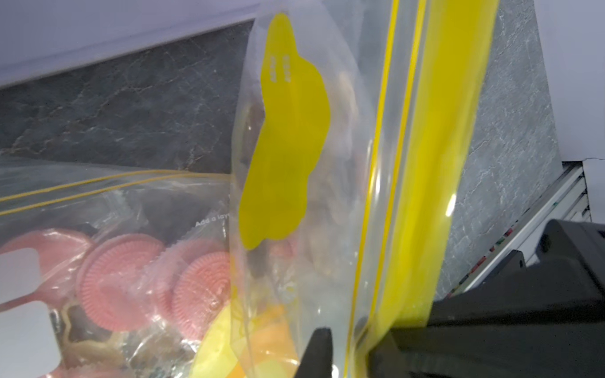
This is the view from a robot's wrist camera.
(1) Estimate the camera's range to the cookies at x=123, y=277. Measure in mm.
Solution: About 175 millimetres.
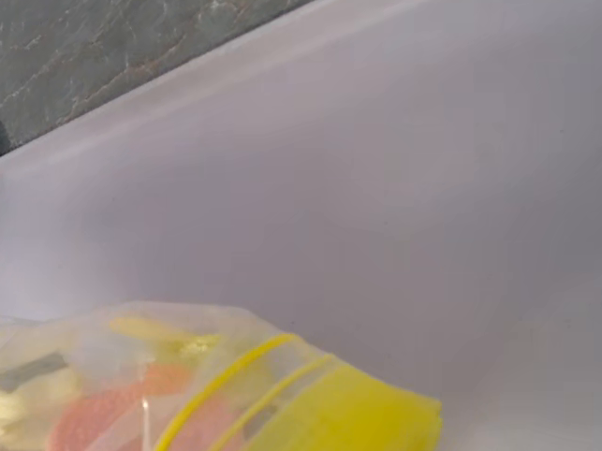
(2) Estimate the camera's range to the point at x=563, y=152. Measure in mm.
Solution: About 184 millimetres.
